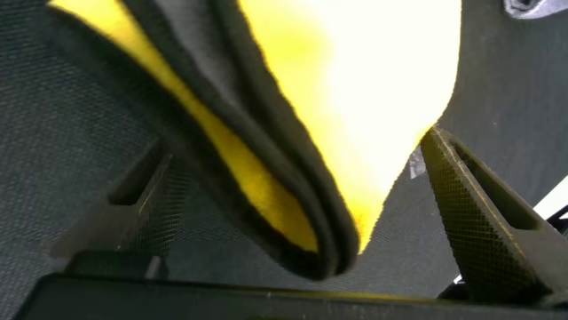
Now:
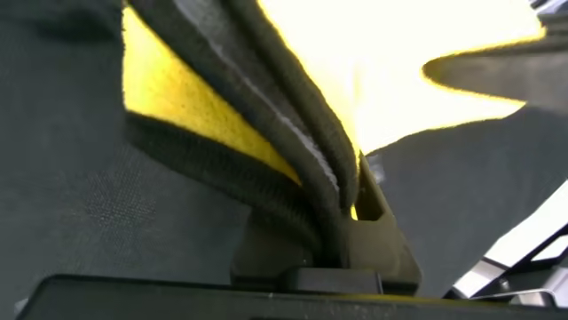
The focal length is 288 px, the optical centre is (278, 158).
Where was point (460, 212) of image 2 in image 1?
hidden
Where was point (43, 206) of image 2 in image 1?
[59, 187]
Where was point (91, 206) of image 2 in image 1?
hidden
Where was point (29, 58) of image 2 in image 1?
out of view
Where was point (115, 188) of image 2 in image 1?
hidden
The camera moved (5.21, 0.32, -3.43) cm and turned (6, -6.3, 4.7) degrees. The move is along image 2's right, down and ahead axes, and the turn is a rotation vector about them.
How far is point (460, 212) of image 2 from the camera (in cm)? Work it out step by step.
In image 1: hidden, so can't triangulate
Depth ≈ 29.4 cm
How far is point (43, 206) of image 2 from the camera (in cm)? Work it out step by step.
In image 1: (59, 187)
Lens distortion: small
Corrected for the turn = (59, 187) rotated by (-6, 6.3, -4.7) degrees = (106, 230)
Shift in x = 106 − 43 = 63 px
Pixels from centre = 106 − 278 = -172 px
Depth = (focal length × move right − pixels from centre × move ahead) / shift = (288 × 5.21 − (-172) × (-3.43)) / 63 = (1500.48 − 589.96) / 63 = 910.52 / 63 = 14.5 cm
